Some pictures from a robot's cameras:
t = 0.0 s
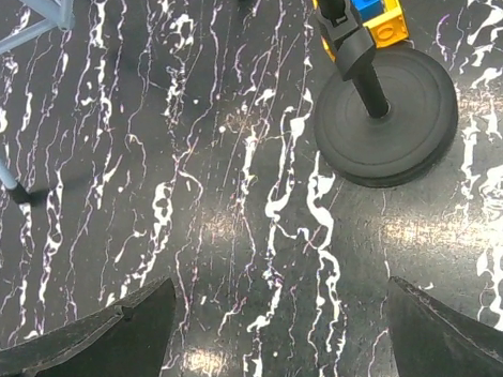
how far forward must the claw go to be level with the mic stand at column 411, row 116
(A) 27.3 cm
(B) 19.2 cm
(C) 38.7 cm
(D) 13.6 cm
B
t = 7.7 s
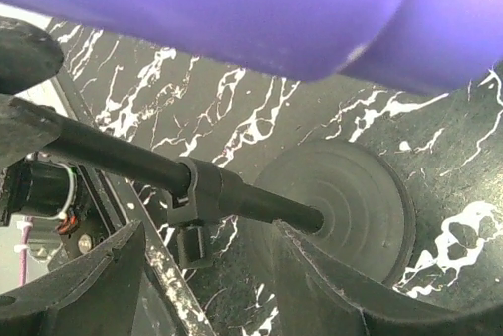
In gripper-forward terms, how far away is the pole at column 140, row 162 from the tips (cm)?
0.5 cm
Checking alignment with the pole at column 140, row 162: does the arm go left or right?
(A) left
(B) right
A
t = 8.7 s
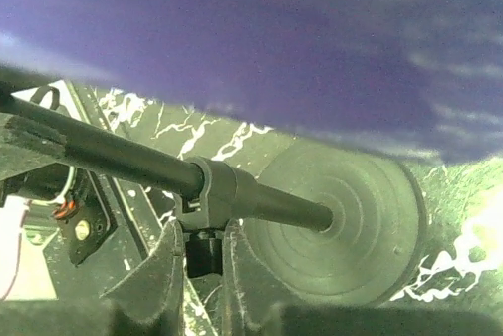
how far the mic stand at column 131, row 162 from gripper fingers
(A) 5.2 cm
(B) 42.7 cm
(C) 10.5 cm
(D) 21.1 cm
A
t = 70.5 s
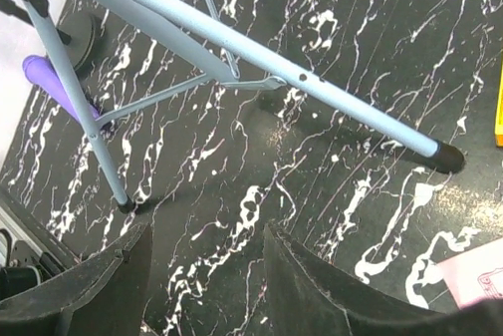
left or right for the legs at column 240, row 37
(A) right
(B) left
A
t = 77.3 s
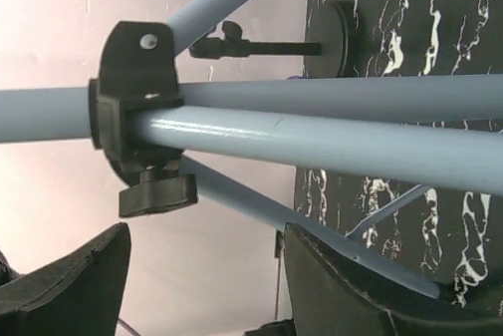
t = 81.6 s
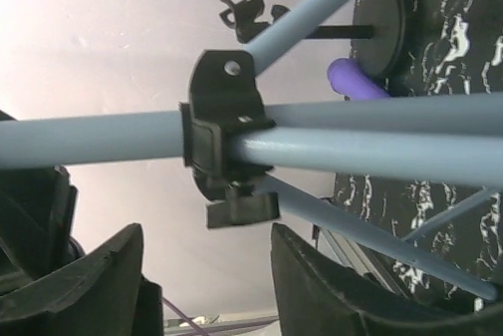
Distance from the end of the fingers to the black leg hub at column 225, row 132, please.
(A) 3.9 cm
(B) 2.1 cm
A
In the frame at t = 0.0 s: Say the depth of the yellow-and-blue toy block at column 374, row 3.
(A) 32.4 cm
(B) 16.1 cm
A
